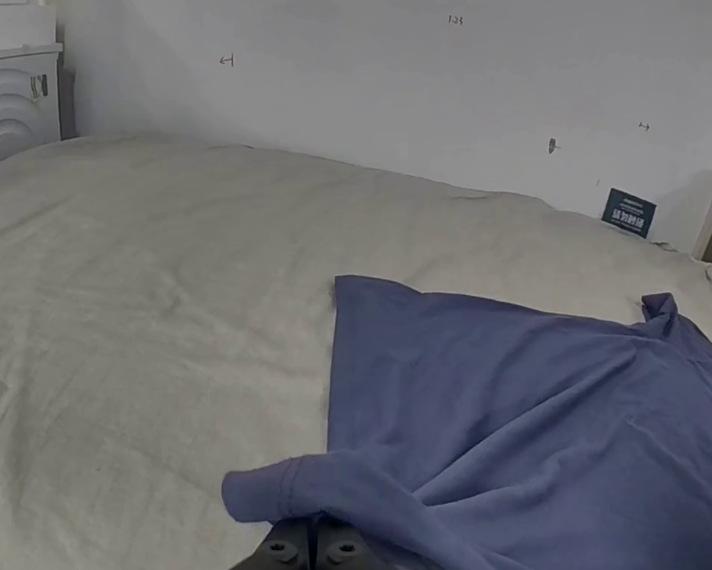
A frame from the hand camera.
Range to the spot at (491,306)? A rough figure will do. 0.50 meters
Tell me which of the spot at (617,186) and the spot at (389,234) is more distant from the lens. the spot at (617,186)
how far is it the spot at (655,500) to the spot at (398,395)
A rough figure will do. 0.26 meters
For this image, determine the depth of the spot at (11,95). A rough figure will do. 0.90 meters
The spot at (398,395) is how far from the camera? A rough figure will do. 0.35 meters
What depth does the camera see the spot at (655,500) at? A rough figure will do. 0.28 meters
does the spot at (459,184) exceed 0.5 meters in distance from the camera yes
